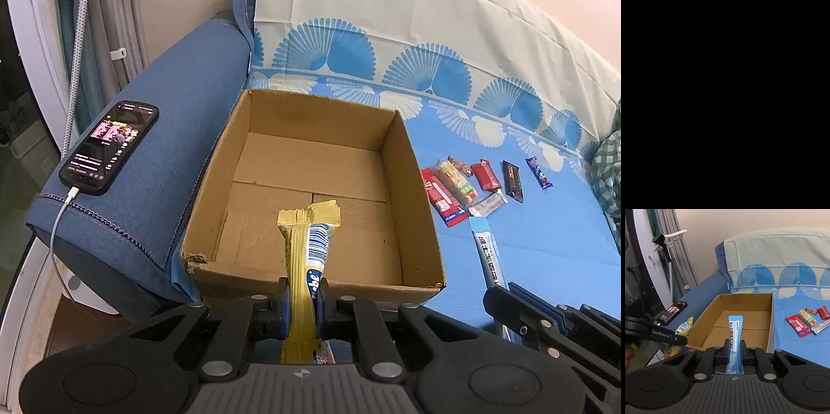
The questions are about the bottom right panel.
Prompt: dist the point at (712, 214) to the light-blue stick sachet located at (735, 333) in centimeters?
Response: 109.1

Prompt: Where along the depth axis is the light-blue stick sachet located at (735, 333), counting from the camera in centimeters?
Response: 15.0

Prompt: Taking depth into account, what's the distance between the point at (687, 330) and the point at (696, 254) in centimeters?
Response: 109.2

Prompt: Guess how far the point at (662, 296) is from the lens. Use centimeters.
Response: 116.2

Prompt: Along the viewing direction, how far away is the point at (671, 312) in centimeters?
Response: 49.8

